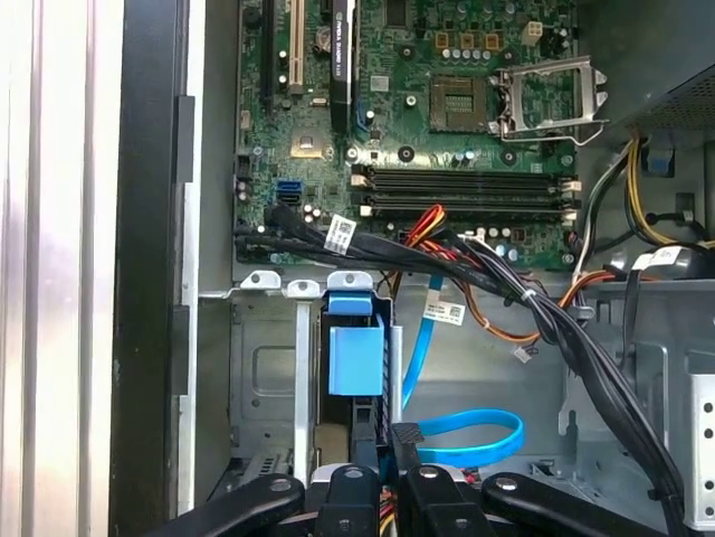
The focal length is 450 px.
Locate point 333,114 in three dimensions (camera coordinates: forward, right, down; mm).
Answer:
(264, -13, -95)

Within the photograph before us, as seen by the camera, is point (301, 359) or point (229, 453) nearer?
point (301, 359)

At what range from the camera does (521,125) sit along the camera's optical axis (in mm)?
311

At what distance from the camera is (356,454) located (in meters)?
0.14

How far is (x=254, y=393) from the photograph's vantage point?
320 millimetres

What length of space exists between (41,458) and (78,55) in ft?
0.98

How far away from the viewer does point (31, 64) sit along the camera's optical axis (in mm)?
326

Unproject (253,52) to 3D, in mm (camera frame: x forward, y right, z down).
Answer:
(315, -73, -158)

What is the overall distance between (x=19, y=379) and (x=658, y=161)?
502 mm

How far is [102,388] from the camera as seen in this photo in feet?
1.05

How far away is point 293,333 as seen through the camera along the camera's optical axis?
32.3cm

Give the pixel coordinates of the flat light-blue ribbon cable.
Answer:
(472,457)

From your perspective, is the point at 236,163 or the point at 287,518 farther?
the point at 236,163

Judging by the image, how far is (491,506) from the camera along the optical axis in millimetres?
107

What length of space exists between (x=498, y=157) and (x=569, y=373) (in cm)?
15.6

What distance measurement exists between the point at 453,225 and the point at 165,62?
8.32 inches

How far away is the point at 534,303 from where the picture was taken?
248mm

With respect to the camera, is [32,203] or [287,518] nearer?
[287,518]
